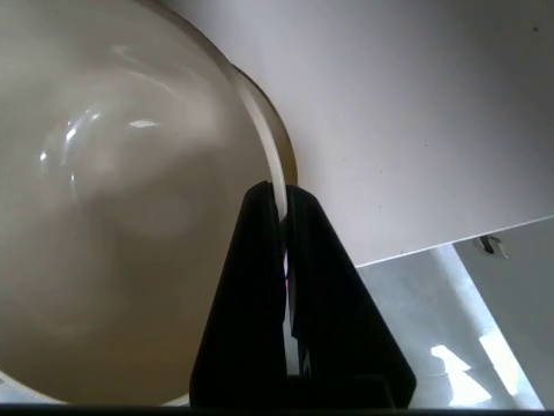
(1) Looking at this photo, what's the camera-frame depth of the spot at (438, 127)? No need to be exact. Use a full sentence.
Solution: Looking through the camera, the spot at (438, 127) is about 19 cm away.
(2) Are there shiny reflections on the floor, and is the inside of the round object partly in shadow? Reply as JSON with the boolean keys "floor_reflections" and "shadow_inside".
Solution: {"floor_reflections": true, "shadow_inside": true}
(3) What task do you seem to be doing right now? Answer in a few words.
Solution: Gripping a bowl by its rim.
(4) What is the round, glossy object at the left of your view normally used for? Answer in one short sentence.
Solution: It is normally used for holding or serving food.
